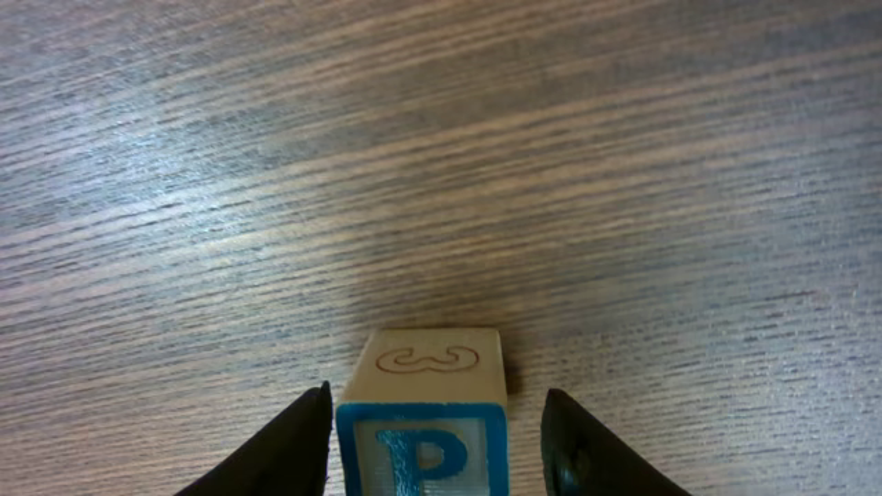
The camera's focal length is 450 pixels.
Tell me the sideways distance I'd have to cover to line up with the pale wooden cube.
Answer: Left: 0.2 centimetres
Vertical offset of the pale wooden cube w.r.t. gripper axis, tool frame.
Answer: Up: 1.6 centimetres
